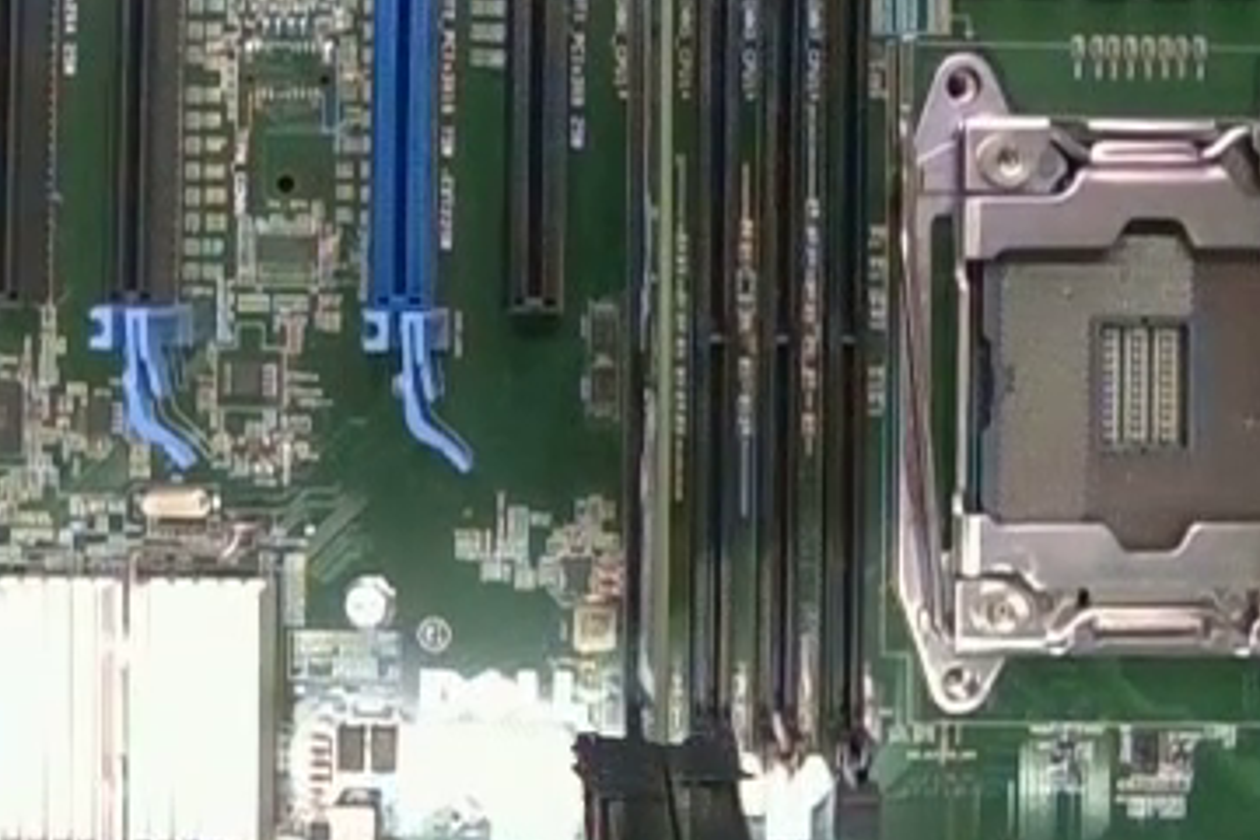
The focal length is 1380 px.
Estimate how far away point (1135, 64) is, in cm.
21.9
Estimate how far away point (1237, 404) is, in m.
0.216
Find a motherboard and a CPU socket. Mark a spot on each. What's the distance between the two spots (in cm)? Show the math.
Motherboard: at (757, 89), depth ≈ 21.8 cm
CPU socket: at (1146, 439), depth ≈ 21.5 cm
Offset in the image plane ≈ 8.2 cm
Depth offset = 21.8 − 21.5 = 0.3 cm
Distance = √(offset in the image plane² + depth offset²) = √(8.2² + 0.3²) = 8.2 cm
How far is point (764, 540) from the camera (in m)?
0.216
